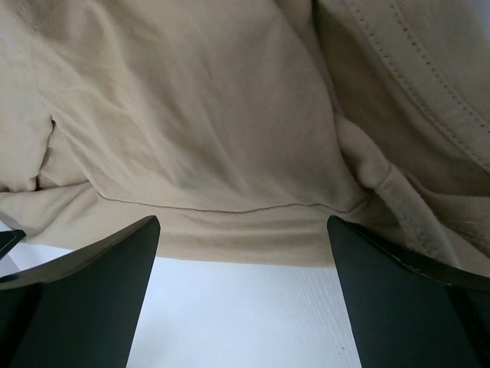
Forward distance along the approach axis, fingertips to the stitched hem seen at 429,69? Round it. Looks like 0.01 meters.
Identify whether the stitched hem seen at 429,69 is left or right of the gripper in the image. Right.
